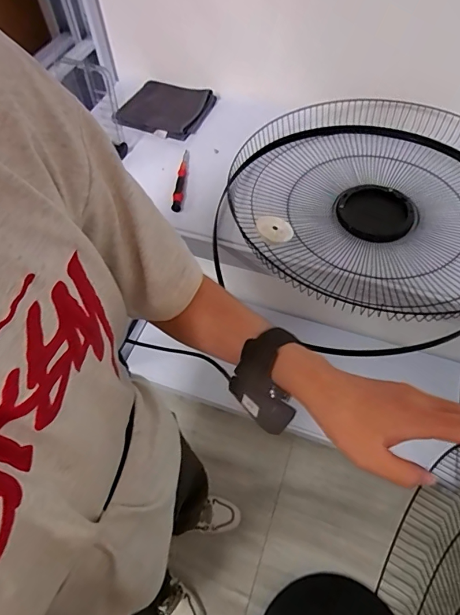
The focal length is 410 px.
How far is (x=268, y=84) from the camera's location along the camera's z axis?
0.901 m

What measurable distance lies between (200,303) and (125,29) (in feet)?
2.550

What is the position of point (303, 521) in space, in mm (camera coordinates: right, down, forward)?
(229, 670, 1301)

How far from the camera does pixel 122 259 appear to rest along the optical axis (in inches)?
14.76

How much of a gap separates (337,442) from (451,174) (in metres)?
0.689

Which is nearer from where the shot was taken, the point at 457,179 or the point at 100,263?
the point at 100,263

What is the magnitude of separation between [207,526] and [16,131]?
1246mm

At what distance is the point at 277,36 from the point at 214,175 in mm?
321

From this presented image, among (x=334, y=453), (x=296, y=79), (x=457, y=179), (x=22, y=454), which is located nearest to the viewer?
(x=22, y=454)

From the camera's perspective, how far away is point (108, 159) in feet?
1.092

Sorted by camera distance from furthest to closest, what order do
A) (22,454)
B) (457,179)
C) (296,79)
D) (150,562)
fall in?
1. (296,79)
2. (457,179)
3. (150,562)
4. (22,454)

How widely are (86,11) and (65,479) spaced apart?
947 mm

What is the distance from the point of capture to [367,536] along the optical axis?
1.277 m

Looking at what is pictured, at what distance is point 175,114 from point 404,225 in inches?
20.33

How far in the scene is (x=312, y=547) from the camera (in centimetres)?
126.5

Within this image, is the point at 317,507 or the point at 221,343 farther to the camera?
the point at 317,507

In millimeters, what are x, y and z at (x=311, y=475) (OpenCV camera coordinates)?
(271, 556, 1377)

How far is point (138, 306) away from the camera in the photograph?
439mm

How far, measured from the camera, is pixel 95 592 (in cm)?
43.0

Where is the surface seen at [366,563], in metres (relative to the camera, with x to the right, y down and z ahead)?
(0.403, 0.758, 1.232)

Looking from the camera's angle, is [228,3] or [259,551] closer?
[228,3]

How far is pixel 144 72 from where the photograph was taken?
941mm

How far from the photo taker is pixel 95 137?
319 mm
